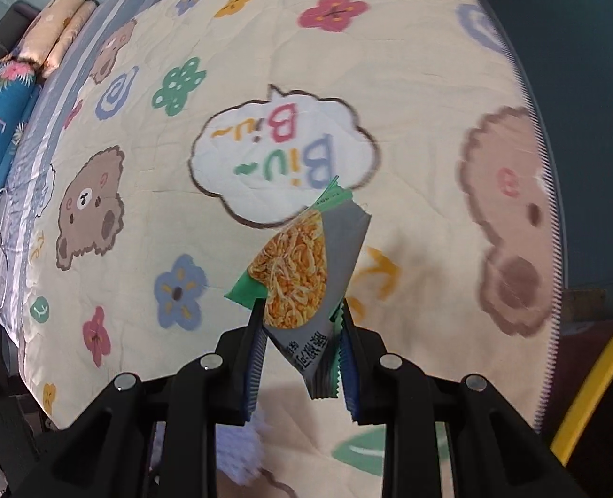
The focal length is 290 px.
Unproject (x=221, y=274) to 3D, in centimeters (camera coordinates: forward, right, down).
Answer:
(26.1, -8.0, 2.4)

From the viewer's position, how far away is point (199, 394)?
6.3cm

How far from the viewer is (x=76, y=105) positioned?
1.506 feet

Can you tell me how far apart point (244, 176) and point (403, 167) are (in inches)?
5.79

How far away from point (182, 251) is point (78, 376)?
299mm

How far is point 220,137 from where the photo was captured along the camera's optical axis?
0.933 ft

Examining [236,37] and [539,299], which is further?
[236,37]

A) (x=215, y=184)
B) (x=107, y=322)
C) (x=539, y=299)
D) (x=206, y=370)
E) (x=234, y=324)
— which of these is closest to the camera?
(x=206, y=370)

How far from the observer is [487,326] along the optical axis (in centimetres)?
17.5

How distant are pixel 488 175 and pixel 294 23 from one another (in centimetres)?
28.5

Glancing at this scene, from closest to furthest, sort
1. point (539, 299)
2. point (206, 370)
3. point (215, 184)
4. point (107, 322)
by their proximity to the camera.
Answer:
1. point (206, 370)
2. point (539, 299)
3. point (215, 184)
4. point (107, 322)

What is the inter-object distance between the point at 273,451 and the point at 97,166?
0.469 m

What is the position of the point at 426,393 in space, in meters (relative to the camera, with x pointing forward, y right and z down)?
(0.064, 0.031, 0.038)

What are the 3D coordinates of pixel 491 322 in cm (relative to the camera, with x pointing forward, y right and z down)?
(17.4, 13.4, 5.5)

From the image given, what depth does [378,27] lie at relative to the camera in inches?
9.41

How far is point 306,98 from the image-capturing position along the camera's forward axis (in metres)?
0.256

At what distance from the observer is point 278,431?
212mm

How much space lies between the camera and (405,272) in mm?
204

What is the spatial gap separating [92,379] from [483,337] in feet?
1.533

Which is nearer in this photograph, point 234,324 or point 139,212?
point 234,324

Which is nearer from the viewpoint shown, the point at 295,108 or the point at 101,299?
the point at 295,108

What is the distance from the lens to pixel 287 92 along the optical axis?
10.49 inches

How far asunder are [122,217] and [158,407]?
34.2cm
